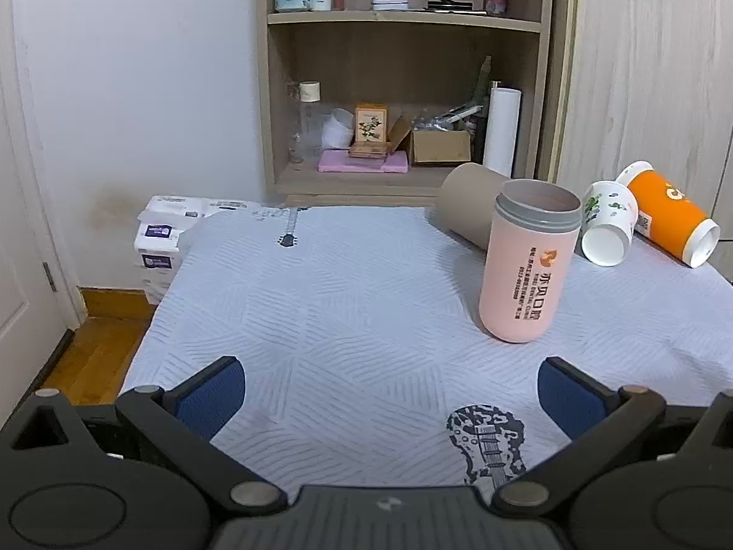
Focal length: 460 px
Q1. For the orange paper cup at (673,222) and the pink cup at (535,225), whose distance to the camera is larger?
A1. the orange paper cup

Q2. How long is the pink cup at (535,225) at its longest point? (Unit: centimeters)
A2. 12.2 centimetres

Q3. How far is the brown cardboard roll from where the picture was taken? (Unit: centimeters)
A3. 44.7 centimetres

